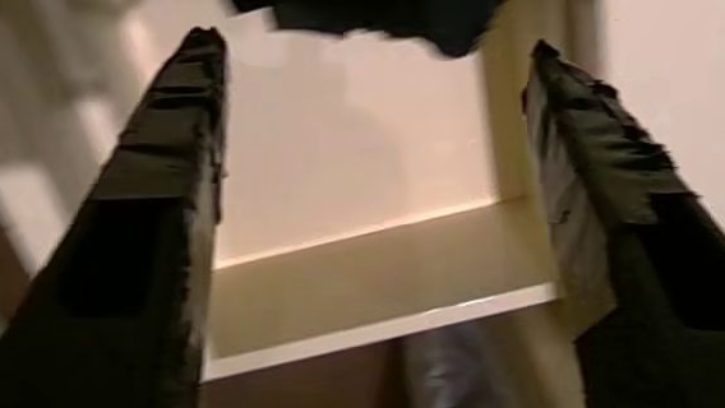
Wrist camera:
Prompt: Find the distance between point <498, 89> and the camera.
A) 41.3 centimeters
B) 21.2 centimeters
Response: A)

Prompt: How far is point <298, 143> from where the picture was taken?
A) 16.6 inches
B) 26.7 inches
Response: A)

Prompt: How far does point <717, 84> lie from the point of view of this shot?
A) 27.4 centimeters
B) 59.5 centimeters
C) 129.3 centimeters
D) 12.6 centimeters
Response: A)

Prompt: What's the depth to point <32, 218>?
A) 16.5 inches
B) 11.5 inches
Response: B)

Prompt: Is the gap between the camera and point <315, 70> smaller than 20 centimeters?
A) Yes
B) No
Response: B)

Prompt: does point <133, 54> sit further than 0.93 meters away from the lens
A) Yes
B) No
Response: B)

